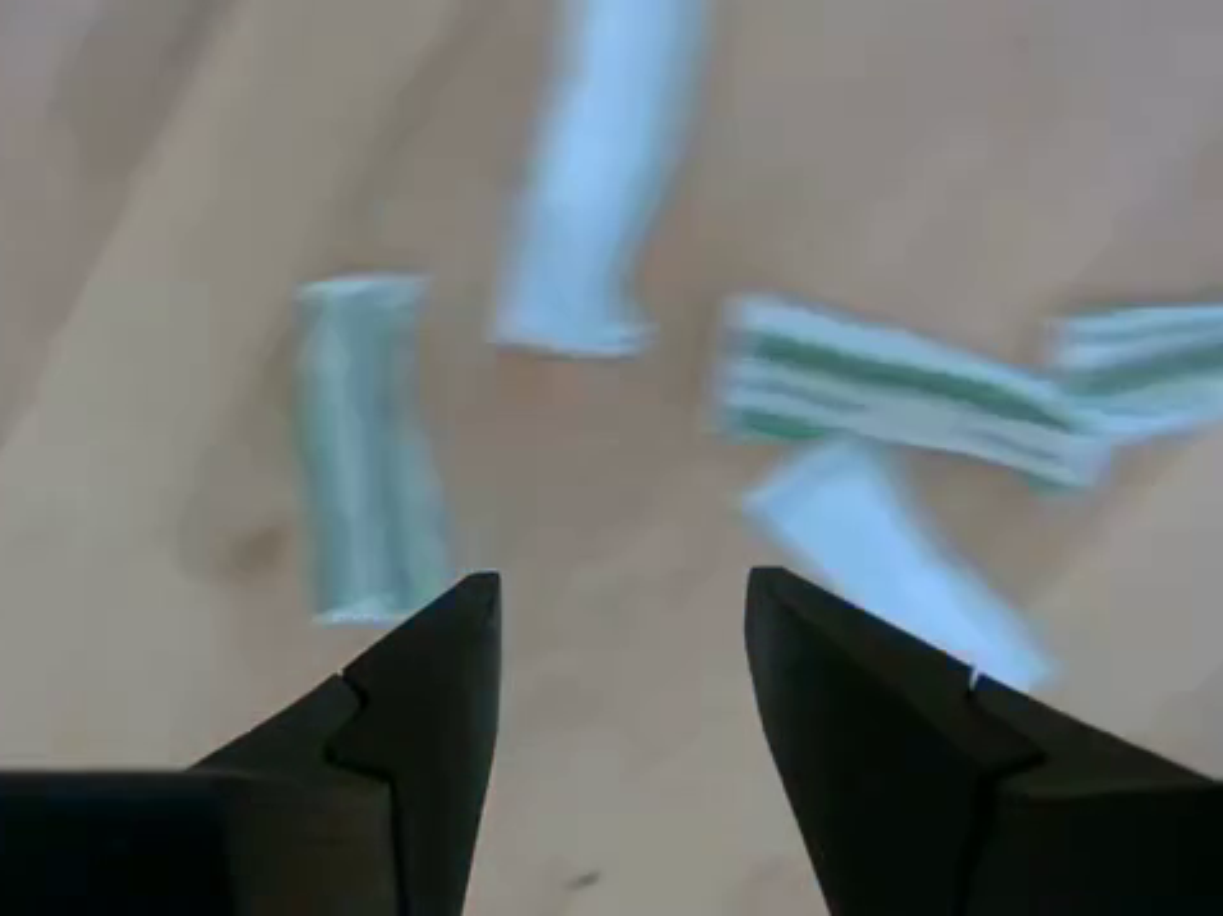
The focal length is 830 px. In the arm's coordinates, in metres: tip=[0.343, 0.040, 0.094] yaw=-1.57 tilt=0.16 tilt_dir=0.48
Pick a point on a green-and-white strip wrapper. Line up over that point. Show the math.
Green-and-white strip wrapper: at (369, 469)
Where the gripper would land: (615, 454)
Error right in the picture ~ -0.060 m
Error up in the picture ~ -0.005 m
Picture right, in the arm's axes = (cos(yaw), sin(yaw)) = (cos(-1.57), sin(-1.57)) = (0.001, -1.000)
Picture up, in the arm's axes = (-sin(yaw), cos(yaw)) = (1.000, 0.001)
Move = error right * picture right + error up * picture up = -0.060 * (0.001, -1.000) + (-0.005) * (1.000, 0.001) = (-0.005, 0.060) m
Target = tip + move = (0.343, 0.040) + (-0.005, 0.060) = (0.338, 0.100) m
Length of the move = sqrt((-0.005)**2 + 0.060**2) = 0.060 m
Lined up before moving (within 0.02 m)? 0.060 >= 0.02, so no
